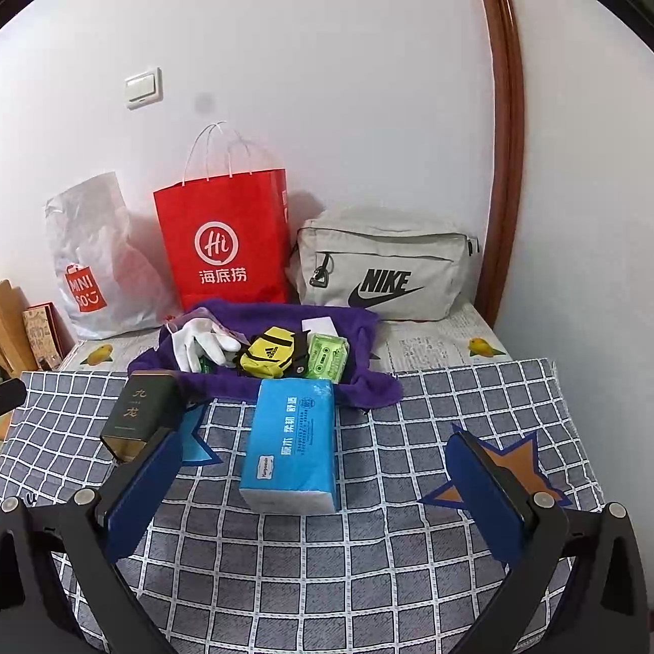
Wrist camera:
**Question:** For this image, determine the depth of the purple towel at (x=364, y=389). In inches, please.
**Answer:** 15.6

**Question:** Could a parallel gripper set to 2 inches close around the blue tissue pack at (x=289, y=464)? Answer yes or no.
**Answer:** no

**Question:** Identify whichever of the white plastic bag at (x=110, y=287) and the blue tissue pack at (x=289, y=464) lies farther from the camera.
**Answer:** white plastic bag

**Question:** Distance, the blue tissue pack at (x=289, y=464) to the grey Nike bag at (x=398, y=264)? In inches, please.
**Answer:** 16.0

